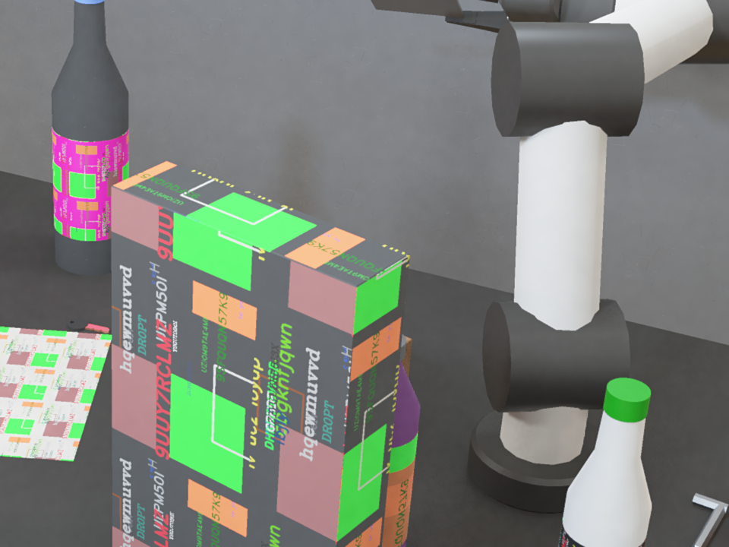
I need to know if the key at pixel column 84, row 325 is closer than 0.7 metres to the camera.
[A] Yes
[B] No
B
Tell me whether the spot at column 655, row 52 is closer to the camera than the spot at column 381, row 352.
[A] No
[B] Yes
A
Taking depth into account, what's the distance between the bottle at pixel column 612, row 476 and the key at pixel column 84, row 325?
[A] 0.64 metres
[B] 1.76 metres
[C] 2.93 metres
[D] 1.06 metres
A
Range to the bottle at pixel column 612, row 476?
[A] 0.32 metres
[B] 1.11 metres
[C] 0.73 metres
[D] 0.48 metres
B
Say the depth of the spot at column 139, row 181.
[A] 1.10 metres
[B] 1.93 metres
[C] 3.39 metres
A
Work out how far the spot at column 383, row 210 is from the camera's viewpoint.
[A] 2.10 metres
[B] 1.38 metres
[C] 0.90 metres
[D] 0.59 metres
A
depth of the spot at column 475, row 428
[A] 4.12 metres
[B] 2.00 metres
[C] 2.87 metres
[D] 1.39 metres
D
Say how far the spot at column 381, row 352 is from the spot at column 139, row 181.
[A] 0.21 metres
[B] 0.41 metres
A
